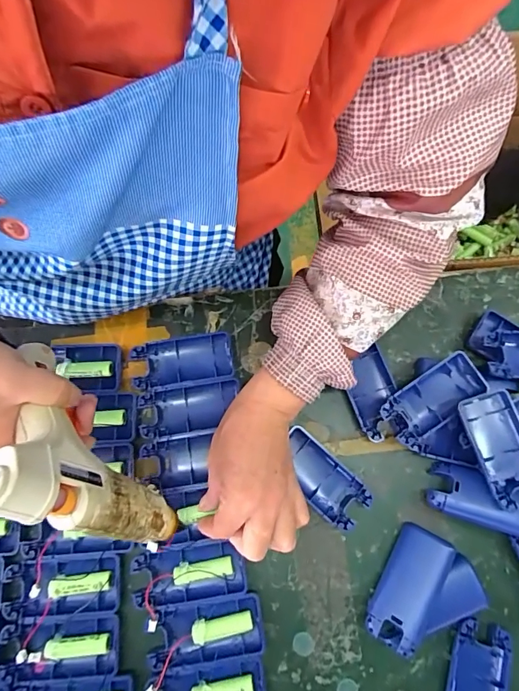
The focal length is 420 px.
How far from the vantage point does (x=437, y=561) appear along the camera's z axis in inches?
13.47

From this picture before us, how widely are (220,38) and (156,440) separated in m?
0.30

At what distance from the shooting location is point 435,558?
34.3 centimetres

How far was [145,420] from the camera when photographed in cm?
38.5

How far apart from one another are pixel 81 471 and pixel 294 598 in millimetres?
218

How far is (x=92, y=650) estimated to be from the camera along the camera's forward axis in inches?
13.10

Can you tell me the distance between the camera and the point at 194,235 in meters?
0.27

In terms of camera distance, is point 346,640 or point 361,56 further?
point 346,640

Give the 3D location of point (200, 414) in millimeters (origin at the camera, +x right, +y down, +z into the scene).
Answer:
(-55, 64, 384)

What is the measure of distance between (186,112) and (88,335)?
26.3cm

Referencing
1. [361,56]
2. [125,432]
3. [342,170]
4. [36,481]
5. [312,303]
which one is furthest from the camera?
[125,432]

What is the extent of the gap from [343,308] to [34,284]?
9.40 inches

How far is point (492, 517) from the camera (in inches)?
13.32

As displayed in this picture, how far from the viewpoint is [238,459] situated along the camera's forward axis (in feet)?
1.00

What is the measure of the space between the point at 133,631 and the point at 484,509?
30.7 centimetres

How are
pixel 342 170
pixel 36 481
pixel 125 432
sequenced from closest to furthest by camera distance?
pixel 36 481 < pixel 342 170 < pixel 125 432

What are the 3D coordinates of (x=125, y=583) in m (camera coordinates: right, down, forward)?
(-0.113, 0.201, 0.352)

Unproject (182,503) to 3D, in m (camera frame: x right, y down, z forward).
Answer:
(-0.067, 0.136, 0.358)

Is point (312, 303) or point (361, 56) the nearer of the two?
point (361, 56)

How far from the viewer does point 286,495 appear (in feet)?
1.05

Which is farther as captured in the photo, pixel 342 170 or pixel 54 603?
pixel 54 603

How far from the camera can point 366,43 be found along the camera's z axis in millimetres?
195

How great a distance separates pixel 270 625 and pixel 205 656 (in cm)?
5.7
